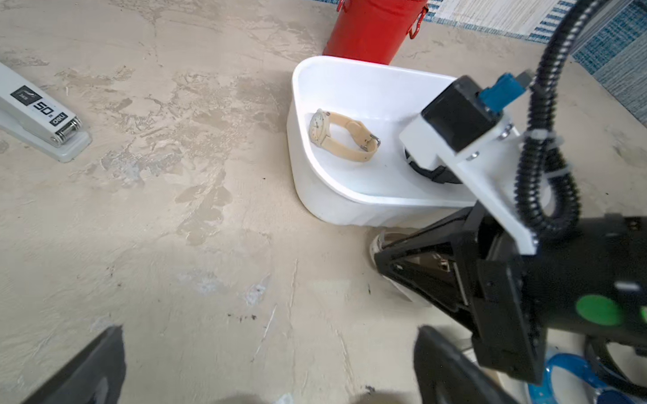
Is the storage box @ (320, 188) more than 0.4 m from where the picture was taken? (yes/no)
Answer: No.
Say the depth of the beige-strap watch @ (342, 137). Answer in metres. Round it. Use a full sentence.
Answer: The estimated depth of the beige-strap watch @ (342, 137) from the camera is 0.34 m.
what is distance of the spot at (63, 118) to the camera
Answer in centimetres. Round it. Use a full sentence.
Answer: The camera sees the spot at (63, 118) at a depth of 19 cm.
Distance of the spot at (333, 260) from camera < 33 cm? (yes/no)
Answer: Yes.
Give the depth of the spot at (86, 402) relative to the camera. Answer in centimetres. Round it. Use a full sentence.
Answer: The camera sees the spot at (86, 402) at a depth of 7 cm.
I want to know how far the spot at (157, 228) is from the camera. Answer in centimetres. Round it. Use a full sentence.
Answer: The camera is separated from the spot at (157, 228) by 22 cm.
